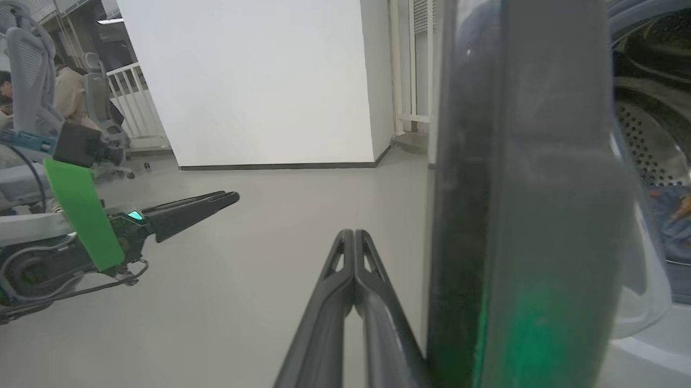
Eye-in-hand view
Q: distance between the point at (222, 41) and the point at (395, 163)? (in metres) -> 1.26
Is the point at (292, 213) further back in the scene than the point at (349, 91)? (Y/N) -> N
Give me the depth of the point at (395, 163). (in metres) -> 1.64
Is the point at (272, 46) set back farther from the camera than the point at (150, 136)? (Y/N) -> N
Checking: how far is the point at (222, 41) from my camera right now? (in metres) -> 1.52
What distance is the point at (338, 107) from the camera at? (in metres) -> 1.51
